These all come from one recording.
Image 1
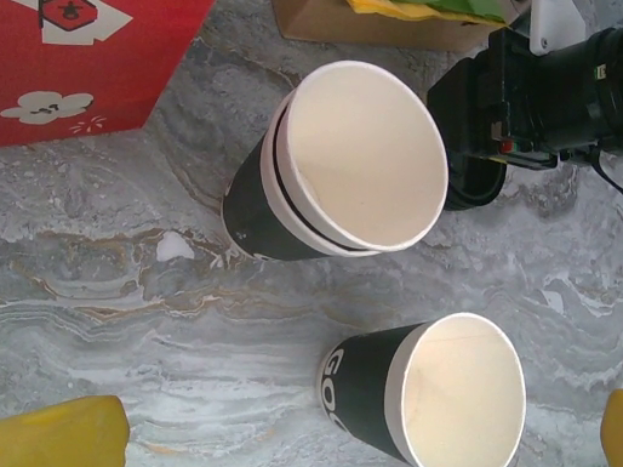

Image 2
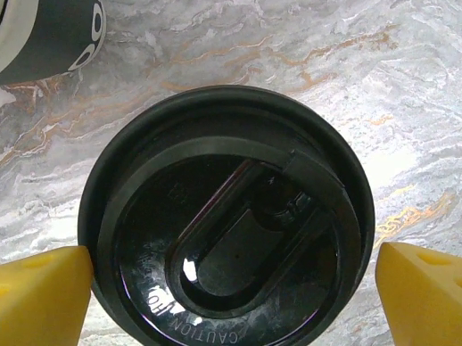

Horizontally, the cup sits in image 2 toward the left.
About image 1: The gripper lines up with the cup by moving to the right.
